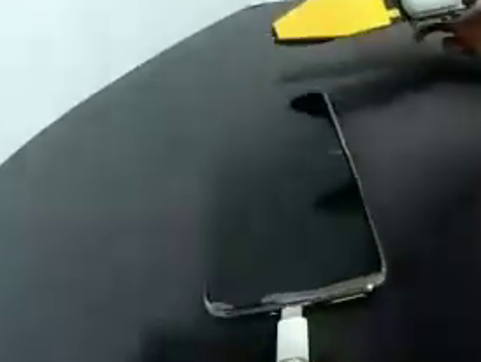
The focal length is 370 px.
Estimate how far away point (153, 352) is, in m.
0.14
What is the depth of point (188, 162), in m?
0.24
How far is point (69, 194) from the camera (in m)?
0.25
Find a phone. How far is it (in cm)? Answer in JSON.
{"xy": [292, 236], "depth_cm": 17.2}
